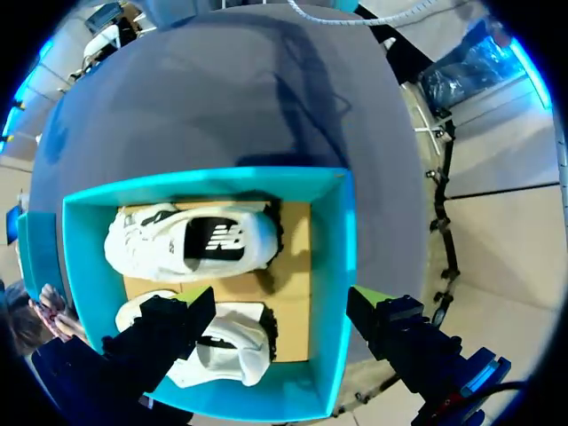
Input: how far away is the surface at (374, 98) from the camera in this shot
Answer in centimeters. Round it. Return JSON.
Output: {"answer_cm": 29}
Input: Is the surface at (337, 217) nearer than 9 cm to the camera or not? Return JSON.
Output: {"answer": false}
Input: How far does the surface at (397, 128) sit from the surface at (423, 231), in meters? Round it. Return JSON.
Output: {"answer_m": 0.21}
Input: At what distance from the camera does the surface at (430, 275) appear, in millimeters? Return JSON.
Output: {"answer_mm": 1095}
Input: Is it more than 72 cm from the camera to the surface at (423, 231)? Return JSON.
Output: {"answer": false}
